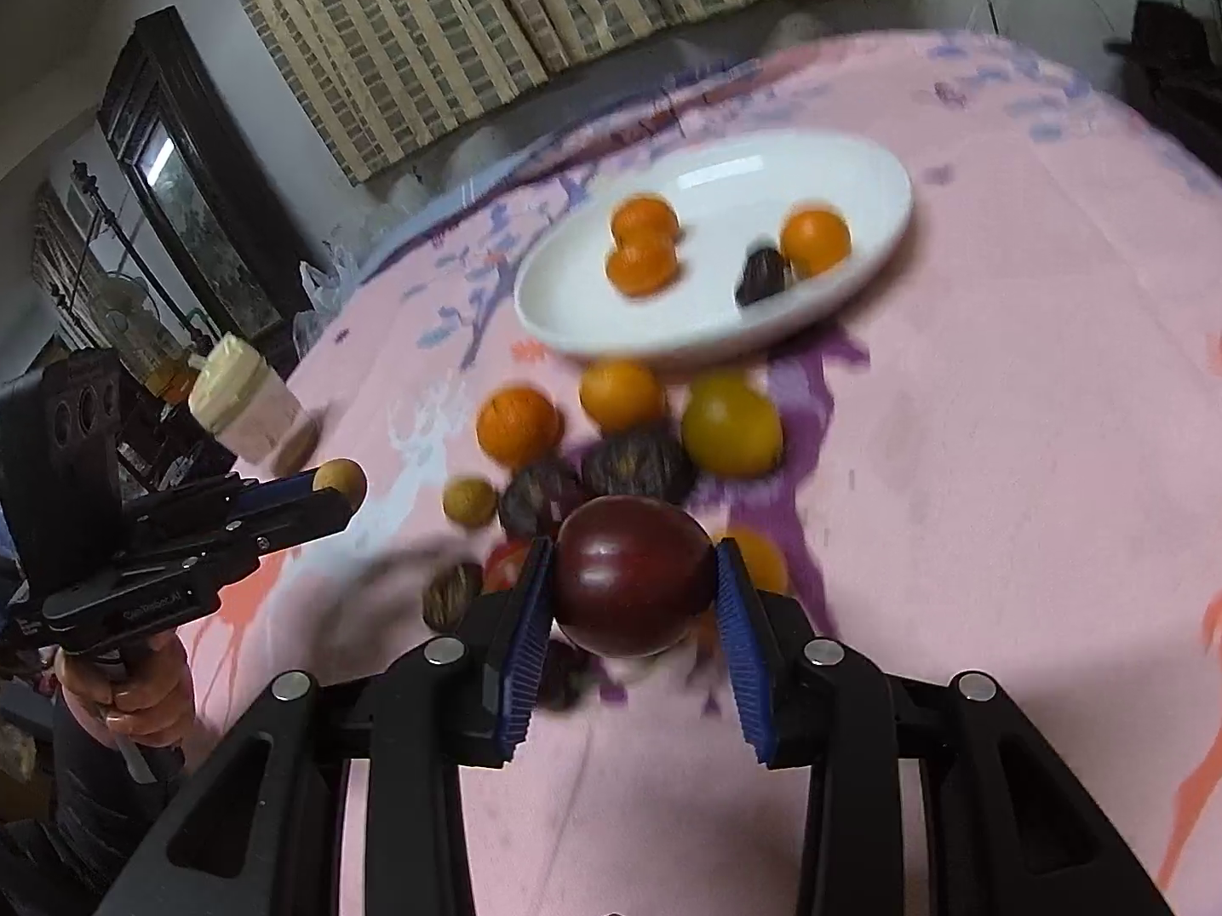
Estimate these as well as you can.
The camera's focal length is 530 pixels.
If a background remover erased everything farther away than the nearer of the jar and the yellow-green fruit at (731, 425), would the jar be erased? Yes.
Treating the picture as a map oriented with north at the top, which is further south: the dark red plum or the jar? The dark red plum.
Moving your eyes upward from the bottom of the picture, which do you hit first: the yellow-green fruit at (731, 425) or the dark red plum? The dark red plum.
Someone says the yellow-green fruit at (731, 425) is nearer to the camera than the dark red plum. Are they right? No.
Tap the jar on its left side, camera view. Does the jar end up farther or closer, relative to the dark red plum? Closer.
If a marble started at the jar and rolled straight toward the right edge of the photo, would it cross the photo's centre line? Yes.
